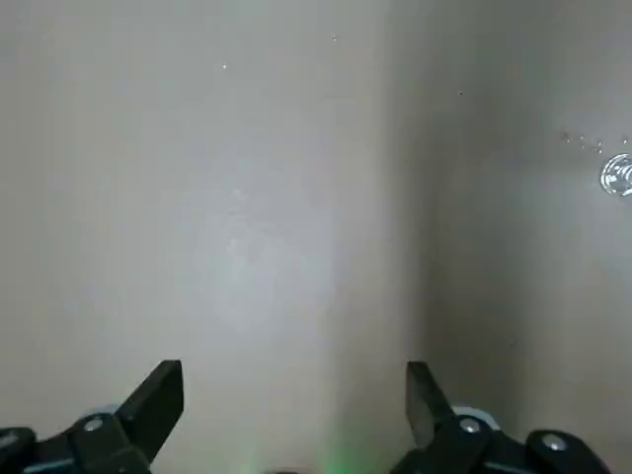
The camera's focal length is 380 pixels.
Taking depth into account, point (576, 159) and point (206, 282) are 0.583 meters apart.
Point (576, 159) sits 0.547 meters from the camera.
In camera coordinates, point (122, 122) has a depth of 0.560 meters.
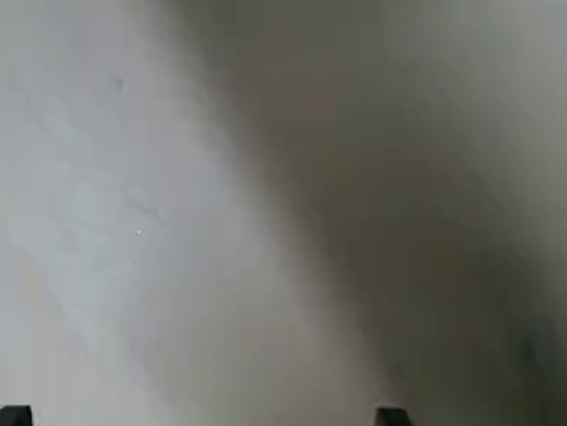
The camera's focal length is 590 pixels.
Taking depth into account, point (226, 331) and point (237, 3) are 0.222 meters apart.
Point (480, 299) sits 0.443 meters from the camera.
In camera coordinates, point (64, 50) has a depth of 0.341 meters.
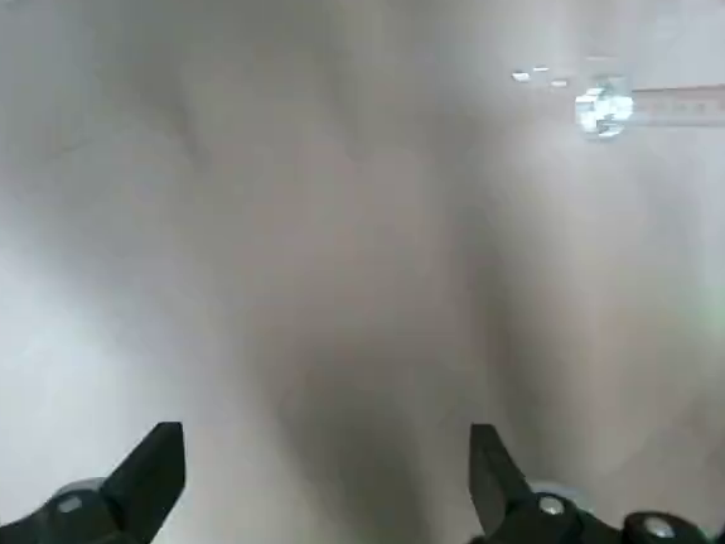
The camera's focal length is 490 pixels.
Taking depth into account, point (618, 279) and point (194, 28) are 0.468 meters apart.
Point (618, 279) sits 0.525 meters from the camera.
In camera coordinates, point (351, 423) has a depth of 0.446 meters.
